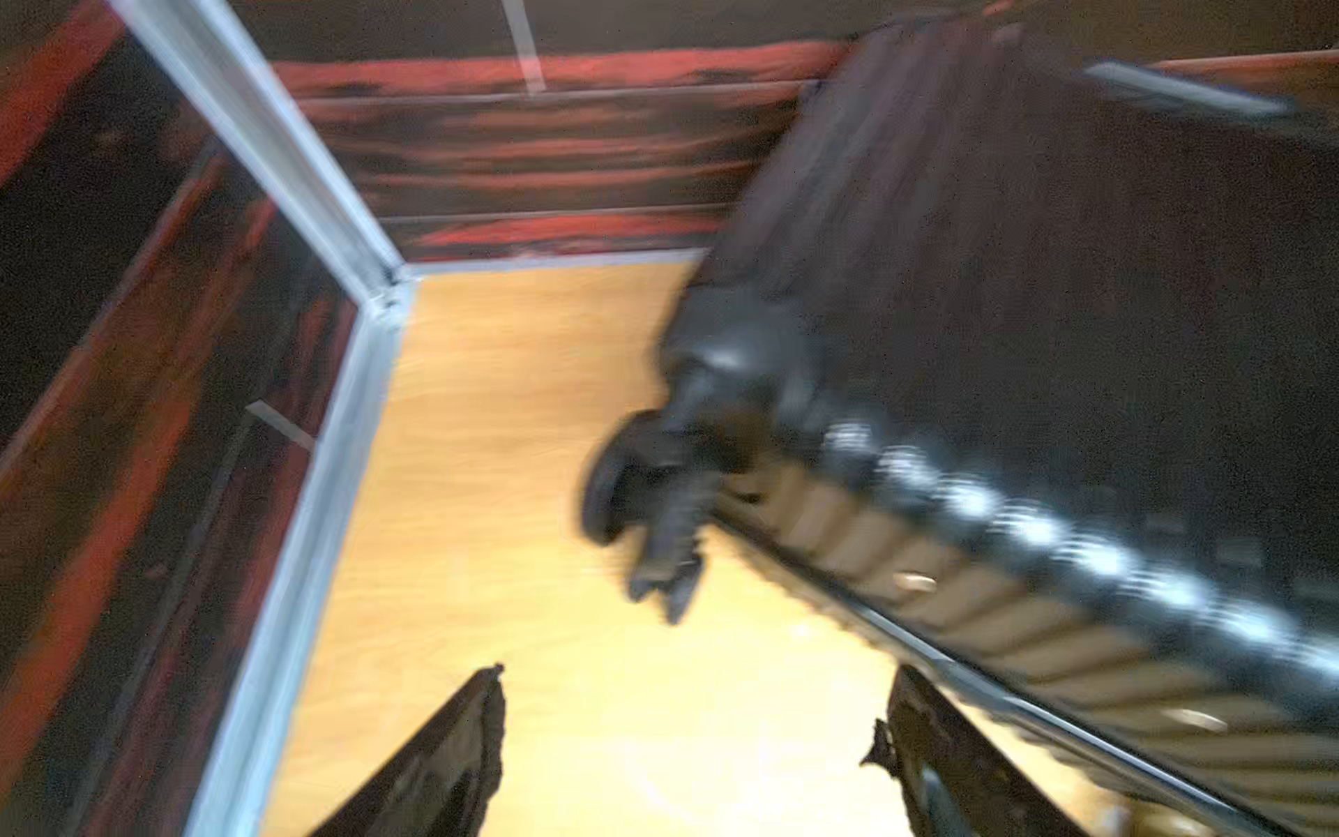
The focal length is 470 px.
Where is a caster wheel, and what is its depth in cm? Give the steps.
Position in the image: (611, 480)
Opposite edges: (589, 472), (640, 480)
Apparent span = sqrt((640 - 589)^2 + (480 - 472)^2) = 52 px
Physical span: about 2.2 cm
Depth = focal length * physical span / apparent span = 470 * 2.2 / 52 = 19.9 cm
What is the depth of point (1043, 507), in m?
0.154
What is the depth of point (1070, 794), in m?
0.295
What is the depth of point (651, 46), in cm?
36.7
